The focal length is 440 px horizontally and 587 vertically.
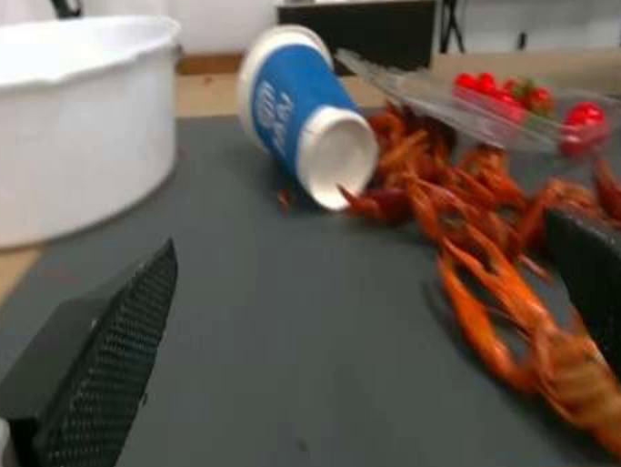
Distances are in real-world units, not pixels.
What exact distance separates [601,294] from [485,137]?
239mm

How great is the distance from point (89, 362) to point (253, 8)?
25.76 inches

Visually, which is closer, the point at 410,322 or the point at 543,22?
the point at 410,322

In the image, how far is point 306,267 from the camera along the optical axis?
0.280 meters

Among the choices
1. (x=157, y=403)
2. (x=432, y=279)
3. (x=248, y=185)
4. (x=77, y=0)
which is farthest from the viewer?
(x=77, y=0)

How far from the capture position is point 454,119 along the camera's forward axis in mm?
333

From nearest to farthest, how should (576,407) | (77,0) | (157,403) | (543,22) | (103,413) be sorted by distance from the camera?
(103,413) → (576,407) → (157,403) → (77,0) → (543,22)

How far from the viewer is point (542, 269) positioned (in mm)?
256

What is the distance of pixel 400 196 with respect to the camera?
0.294m

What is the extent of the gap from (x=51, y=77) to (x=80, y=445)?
0.241 metres

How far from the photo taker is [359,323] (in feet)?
0.782

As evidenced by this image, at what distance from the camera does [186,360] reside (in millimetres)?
226

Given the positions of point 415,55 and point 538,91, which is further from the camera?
point 415,55

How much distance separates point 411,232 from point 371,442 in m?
0.139

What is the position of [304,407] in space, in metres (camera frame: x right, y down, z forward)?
(-0.003, 0.058, 0.201)

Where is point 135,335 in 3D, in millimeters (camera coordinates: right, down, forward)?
(-38, 17, 98)

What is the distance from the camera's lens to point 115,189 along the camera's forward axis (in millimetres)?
330

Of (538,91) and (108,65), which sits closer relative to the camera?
(108,65)

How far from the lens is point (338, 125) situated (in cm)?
30.4

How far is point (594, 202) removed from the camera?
27.1cm

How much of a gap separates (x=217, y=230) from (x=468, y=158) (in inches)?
7.35

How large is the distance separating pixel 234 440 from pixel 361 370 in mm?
63

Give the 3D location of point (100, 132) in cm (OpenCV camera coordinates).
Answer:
(-14.5, -5.2, 30.3)
